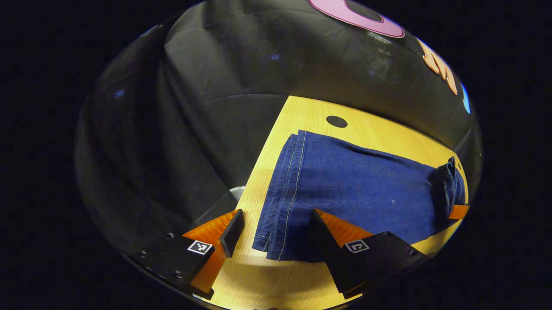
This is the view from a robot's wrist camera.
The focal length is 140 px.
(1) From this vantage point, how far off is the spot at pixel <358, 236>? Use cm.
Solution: Depth: 7.9 cm.
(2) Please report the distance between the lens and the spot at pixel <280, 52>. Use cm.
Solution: 24.0 cm.
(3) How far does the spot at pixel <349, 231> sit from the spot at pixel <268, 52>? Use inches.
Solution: Approximately 15.8 in.
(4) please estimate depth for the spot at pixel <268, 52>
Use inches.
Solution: Somewhere near 9.6 in.
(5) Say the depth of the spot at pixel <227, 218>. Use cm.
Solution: Somewhere near 12.4 cm.
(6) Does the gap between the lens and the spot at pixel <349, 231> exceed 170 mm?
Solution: nope
